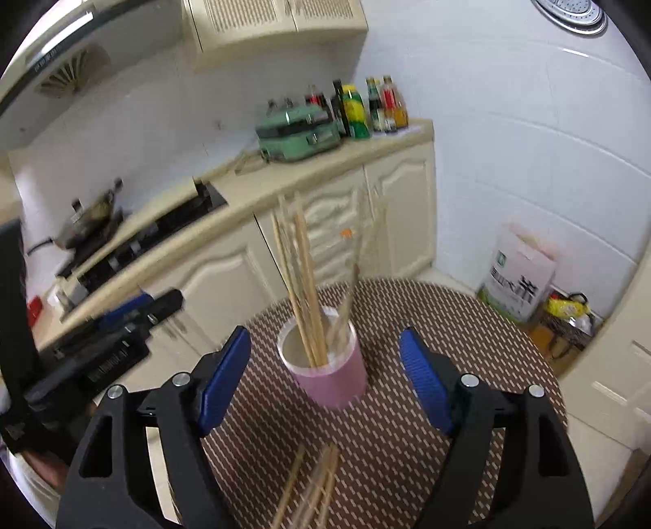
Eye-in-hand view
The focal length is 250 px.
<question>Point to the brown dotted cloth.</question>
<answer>column 407, row 448</answer>
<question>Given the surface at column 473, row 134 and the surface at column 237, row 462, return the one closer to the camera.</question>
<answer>The surface at column 237, row 462.</answer>
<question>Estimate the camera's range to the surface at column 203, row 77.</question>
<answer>About 30.5 inches.</answer>
